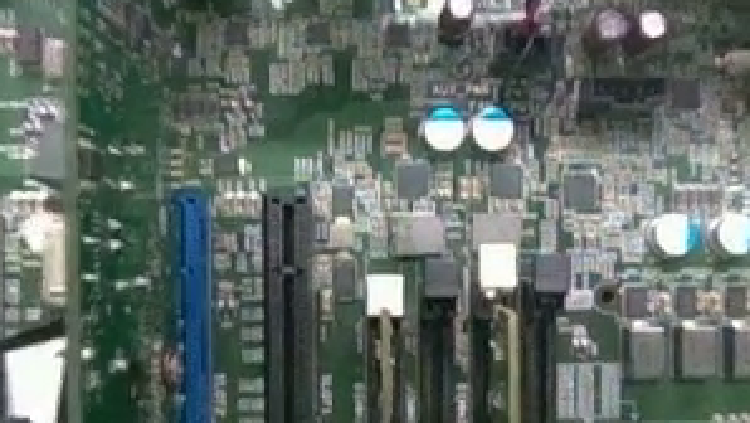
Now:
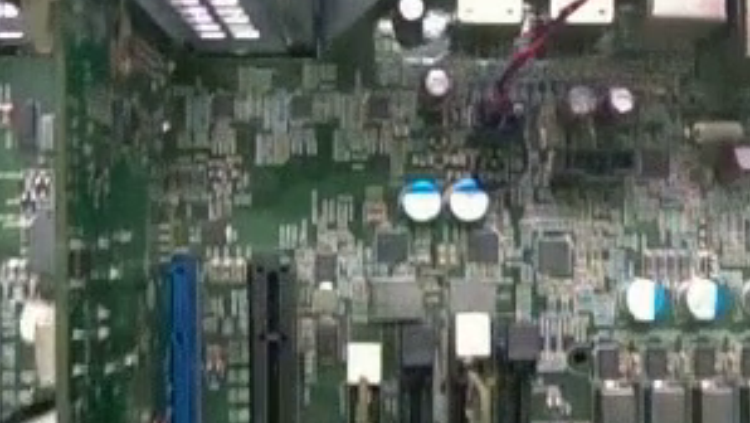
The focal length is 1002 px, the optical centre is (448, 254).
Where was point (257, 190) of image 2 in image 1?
[272, 120]
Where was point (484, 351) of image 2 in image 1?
[510, 282]
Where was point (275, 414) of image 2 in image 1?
[291, 350]
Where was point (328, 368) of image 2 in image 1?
[346, 305]
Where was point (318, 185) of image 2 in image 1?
[334, 115]
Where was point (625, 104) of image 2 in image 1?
[656, 29]
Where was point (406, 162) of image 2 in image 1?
[427, 91]
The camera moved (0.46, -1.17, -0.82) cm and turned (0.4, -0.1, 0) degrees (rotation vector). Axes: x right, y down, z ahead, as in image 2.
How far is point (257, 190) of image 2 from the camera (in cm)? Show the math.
Same point in image 1: (272, 120)
Lens distortion: small
Without the rotation = (272, 120) rotated by (-0.4, 0.1, 0) degrees = (274, 127)
Parallax in y = 127 - 190 = -63 px
Pixels from centre = 127 - 254 = -127 px
Depth = (focal length * move down - pixels from centre * move ahead) / parallax = (1002 * (-1.17) - (-127) * (-0.82)) / (-63) = (-1172.34 - 104.14) / (-63) = -1276.48 / (-63) = 20.3 cm
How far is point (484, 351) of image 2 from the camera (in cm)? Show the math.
Same point in image 1: (510, 282)
Lens distortion: small
Without the rotation = (510, 282) rotated by (-0.4, 0.1, 0) degrees = (512, 289)
Parallax in y = 289 - 351 = -62 px
Pixels from centre = 289 - 254 = 35 px
Depth = (focal length * move down - pixels from centre * move ahead) / parallax = (1002 * (-1.17) - 35 * (-0.82)) / (-62) = (-1172.34 - (-28.7)) / (-62) = -1143.64 / (-62) = 18.4 cm
